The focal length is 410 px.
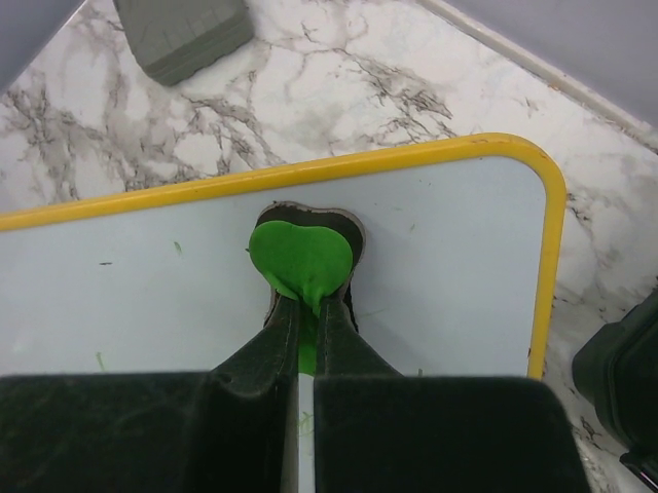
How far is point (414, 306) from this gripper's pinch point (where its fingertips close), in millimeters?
45

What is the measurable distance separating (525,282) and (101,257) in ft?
0.568

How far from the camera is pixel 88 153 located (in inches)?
17.26

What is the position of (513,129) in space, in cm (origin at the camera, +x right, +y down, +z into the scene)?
(15.6, -10.2, 34.4)

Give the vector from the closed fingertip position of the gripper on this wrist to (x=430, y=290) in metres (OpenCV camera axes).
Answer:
(0.045, -0.003, 0.011)

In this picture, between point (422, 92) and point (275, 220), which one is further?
point (422, 92)

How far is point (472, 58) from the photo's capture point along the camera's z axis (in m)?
0.364

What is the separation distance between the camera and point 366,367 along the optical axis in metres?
0.081

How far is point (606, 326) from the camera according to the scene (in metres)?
0.289

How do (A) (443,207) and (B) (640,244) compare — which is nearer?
(A) (443,207)

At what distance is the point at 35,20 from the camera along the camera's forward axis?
0.489 m

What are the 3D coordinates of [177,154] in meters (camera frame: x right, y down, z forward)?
(-0.159, -0.097, 0.413)

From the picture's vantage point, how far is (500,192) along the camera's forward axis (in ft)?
0.417

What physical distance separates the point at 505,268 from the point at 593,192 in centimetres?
23.5

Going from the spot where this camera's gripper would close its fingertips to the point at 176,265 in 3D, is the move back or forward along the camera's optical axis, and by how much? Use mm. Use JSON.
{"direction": "forward", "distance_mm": 22}

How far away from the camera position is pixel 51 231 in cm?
16.7

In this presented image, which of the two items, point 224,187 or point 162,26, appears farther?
point 162,26

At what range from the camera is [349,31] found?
39.7 cm

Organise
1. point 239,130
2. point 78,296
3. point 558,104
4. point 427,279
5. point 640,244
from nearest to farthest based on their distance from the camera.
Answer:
1. point 427,279
2. point 78,296
3. point 640,244
4. point 558,104
5. point 239,130

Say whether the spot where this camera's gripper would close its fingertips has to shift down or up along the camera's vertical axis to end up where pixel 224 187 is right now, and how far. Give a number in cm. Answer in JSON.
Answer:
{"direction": "up", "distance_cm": 4.1}

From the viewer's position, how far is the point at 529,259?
14.1 centimetres

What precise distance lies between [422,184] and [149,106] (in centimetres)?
40.0

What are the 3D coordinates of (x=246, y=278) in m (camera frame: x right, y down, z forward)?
(-0.036, 0.013, 0.171)

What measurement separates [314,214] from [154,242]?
75 mm

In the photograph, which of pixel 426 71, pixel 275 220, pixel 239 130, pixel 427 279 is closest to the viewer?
pixel 275 220

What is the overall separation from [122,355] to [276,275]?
0.129 meters

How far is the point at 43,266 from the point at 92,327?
0.129 ft
